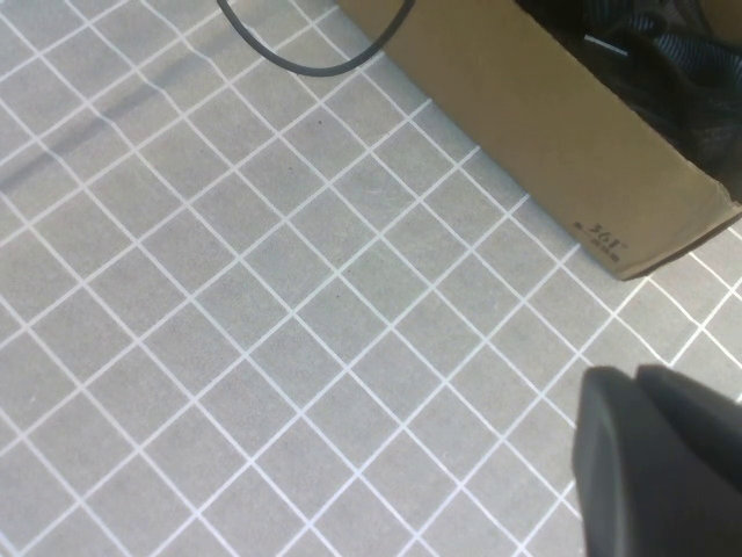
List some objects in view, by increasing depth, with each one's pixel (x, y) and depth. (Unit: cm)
- brown cardboard box: [588, 159]; 41.1 cm
- black mesh item: [662, 58]; 47.1 cm

